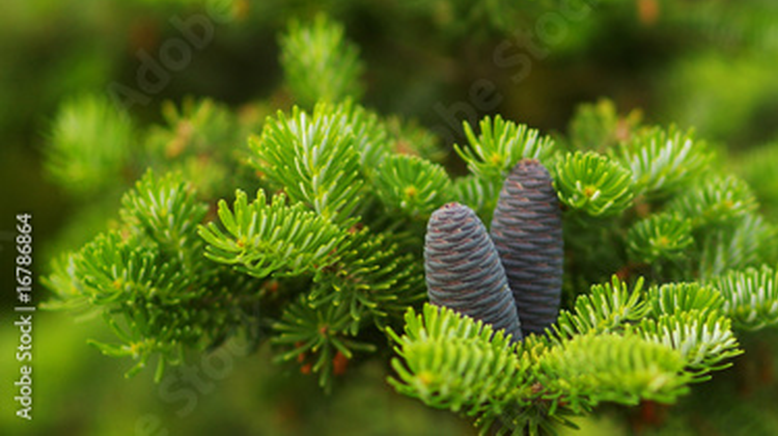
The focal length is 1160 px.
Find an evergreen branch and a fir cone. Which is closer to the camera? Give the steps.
Evergreen branch: at (610, 372), depth: about 35.1 cm
Fir cone: at (532, 243), depth: about 40.6 cm
Comparison: 35.1 < 40.6
Answer: evergreen branch
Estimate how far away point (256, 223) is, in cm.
37.9
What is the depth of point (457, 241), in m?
0.376
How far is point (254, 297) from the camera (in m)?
0.436
